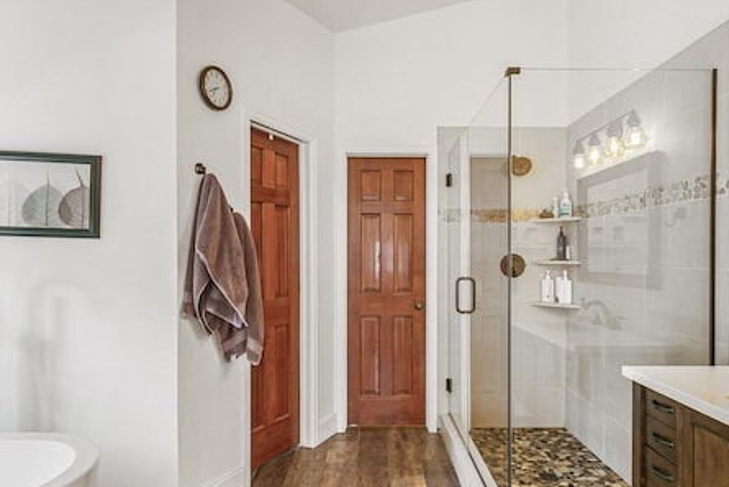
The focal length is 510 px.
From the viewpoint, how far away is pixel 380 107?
3661 mm

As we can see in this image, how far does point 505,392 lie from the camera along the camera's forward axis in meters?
2.61

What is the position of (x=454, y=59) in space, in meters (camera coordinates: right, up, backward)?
(0.65, 1.32, -3.65)

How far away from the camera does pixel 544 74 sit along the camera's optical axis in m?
2.38

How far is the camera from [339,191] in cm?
366

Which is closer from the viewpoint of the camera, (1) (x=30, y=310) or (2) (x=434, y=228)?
(1) (x=30, y=310)

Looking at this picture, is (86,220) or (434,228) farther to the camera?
(434,228)

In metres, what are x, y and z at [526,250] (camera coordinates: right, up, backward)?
(0.83, -0.03, -2.55)

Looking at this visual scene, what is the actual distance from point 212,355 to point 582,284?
194 cm

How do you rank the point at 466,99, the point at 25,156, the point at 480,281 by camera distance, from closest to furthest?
the point at 25,156 < the point at 480,281 < the point at 466,99

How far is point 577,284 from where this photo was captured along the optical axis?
2.65 metres

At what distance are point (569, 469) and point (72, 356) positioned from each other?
2481 millimetres

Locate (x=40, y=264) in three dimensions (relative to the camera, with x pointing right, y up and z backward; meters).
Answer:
(-1.47, -0.10, -2.36)

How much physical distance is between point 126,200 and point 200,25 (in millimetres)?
934

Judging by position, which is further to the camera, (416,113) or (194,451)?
(416,113)

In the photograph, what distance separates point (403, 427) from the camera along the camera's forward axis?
3696 mm

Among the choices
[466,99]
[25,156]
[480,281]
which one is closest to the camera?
[25,156]

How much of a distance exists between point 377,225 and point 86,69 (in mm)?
2013

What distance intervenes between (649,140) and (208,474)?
2637 millimetres

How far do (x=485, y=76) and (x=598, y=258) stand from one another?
1708mm

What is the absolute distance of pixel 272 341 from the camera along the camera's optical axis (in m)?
3.18

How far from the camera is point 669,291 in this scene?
216cm

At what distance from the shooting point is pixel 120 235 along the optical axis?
2.35m
